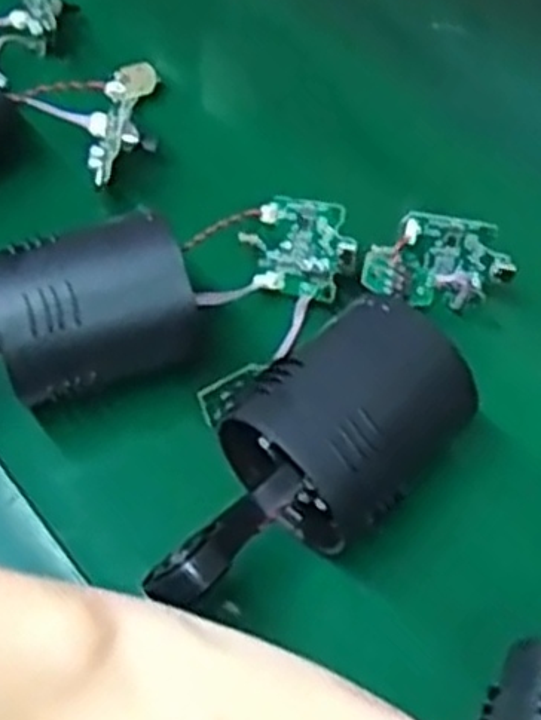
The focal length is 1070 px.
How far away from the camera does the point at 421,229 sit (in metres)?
0.388

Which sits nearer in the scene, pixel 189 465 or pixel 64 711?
pixel 64 711

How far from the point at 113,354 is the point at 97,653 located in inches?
5.53

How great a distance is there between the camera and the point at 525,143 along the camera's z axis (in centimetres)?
76.3

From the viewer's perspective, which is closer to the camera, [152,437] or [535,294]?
[152,437]

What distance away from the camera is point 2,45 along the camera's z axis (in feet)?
1.575

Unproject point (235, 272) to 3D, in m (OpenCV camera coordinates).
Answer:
(-0.014, -0.034, 0.414)

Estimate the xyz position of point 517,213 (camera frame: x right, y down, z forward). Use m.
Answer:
(0.186, -0.111, 0.797)

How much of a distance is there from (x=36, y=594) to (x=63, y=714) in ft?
0.087

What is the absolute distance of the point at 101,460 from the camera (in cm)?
41.6

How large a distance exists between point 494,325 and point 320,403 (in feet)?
1.742

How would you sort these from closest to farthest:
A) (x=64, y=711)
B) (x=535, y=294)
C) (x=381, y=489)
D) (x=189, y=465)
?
(x=64, y=711), (x=381, y=489), (x=189, y=465), (x=535, y=294)

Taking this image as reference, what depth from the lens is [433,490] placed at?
2.926 feet

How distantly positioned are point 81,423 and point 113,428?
0.016 m

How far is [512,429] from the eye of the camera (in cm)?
86.4

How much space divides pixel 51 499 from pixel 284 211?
0.468ft

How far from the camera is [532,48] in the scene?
2.336ft

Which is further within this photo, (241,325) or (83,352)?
(241,325)

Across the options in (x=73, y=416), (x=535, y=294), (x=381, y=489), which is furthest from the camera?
(x=535, y=294)

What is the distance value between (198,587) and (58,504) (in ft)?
0.453

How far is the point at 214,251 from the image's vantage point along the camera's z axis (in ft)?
1.332

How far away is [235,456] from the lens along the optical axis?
347mm

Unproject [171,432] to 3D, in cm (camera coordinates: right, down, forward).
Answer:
(-3.8, 2.8, 42.1)
